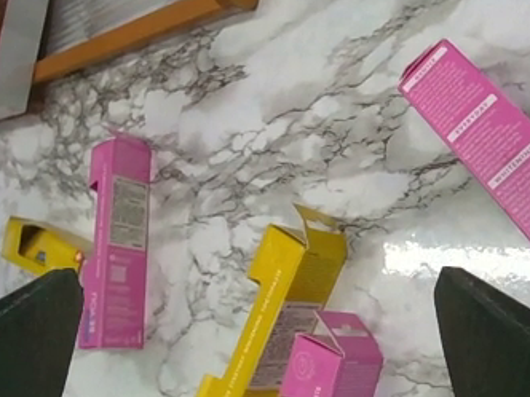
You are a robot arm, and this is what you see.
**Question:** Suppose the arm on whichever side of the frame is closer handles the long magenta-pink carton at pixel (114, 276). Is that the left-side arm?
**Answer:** yes

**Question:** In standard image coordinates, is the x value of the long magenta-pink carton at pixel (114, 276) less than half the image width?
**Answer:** yes

